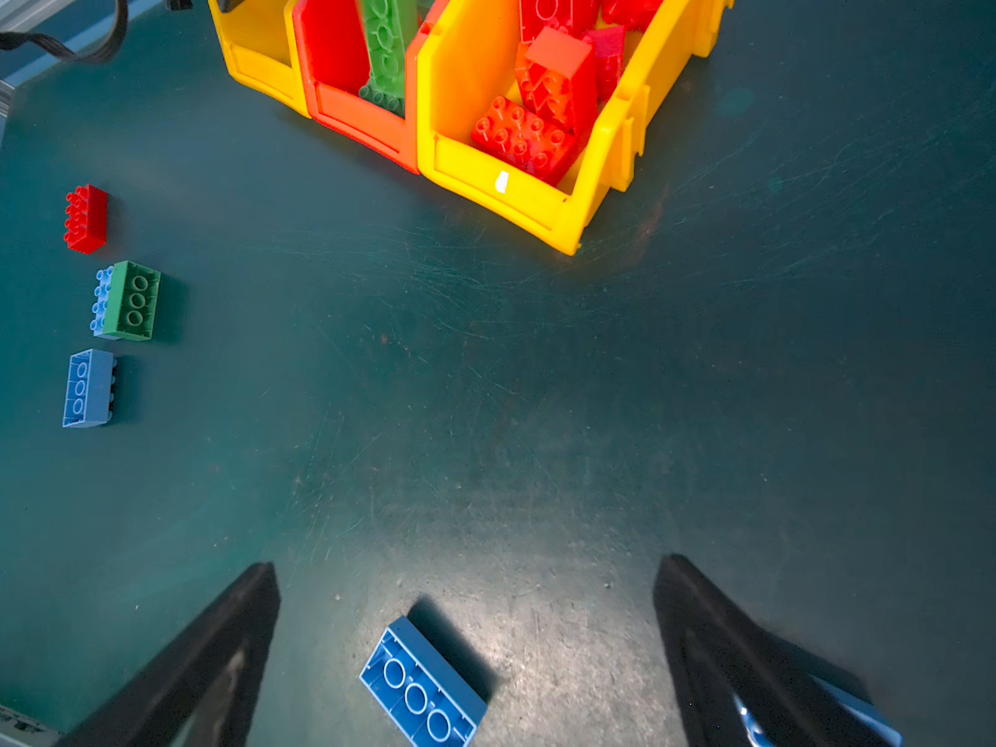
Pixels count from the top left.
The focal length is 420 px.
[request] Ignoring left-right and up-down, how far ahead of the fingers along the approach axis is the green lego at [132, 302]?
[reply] 30.6 cm.
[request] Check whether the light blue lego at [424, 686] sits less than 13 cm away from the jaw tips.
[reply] No.
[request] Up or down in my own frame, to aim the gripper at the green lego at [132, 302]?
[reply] Down.
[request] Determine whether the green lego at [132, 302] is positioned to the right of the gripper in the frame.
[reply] No.
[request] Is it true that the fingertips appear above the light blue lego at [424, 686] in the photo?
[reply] Yes.
